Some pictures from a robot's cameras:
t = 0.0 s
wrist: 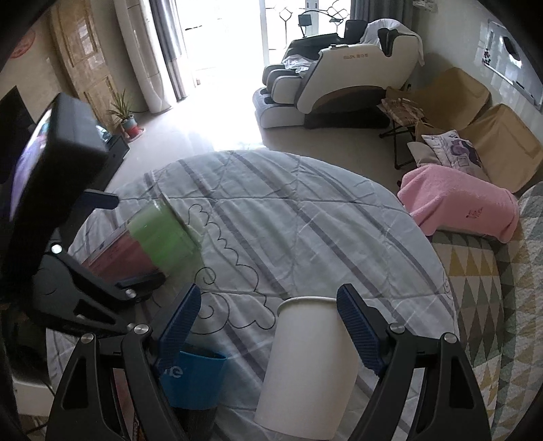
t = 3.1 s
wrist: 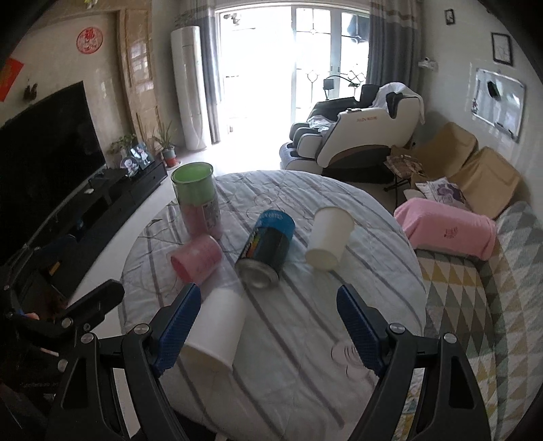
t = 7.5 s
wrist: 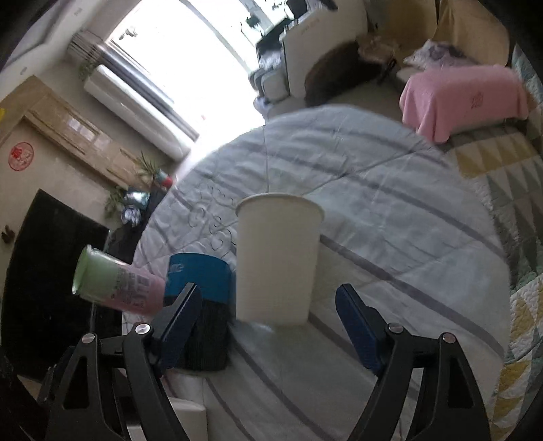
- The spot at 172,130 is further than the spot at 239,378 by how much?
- The spot at 172,130 sits 77.7 inches further back.
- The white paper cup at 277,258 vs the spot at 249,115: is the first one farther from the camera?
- no
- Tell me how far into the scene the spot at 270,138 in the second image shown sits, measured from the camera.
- The depth is 108.4 inches.
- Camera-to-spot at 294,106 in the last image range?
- It's about 55.7 inches away.
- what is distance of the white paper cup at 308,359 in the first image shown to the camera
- Maybe 4.1 inches.
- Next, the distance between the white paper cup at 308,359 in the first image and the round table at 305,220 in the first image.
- Looks like 5.6 inches.
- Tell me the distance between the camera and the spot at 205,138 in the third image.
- Maybe 90.0 inches.
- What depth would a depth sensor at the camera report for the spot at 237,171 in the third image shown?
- Depth: 11.4 inches.
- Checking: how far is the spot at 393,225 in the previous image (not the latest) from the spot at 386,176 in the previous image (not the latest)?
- It comes to 69.5 inches.
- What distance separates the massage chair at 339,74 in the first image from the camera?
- It's about 39.9 inches away.
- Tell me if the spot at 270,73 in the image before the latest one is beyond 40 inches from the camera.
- yes
